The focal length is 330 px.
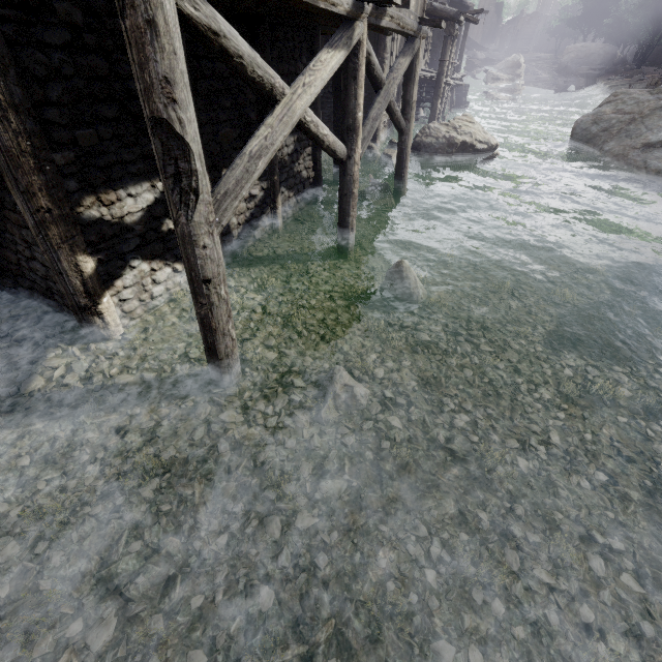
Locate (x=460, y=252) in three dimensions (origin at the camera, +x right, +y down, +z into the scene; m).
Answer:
(3.51, -2.11, 8.95)

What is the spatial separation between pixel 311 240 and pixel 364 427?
567 cm

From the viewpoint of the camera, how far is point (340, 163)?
711 cm

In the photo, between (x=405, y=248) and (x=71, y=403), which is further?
(x=405, y=248)

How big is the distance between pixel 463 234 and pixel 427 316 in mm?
4490

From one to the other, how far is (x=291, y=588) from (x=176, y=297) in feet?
16.9

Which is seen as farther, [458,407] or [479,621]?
[458,407]

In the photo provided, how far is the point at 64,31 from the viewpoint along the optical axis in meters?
3.85

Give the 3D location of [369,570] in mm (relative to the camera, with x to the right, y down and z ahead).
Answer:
(396, 2442, 3375)

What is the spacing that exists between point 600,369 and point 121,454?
7607 mm

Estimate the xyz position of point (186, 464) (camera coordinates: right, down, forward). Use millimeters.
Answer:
(-1756, 1630, 4027)

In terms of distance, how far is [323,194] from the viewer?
1110 cm

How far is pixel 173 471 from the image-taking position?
3955 mm

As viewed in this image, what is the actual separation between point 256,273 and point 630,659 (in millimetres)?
7496

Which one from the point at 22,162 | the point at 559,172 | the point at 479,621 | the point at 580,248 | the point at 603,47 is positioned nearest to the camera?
the point at 479,621

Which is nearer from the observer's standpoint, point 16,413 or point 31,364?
point 16,413

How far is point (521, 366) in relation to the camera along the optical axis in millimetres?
5812

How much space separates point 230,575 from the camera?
10.7 ft

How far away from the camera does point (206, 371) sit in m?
5.14

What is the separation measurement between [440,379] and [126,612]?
15.5ft

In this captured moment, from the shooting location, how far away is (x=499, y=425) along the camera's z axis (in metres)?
4.83

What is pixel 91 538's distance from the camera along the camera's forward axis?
3.37 m

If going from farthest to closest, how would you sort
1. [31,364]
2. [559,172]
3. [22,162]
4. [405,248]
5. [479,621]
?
[559,172], [405,248], [31,364], [22,162], [479,621]
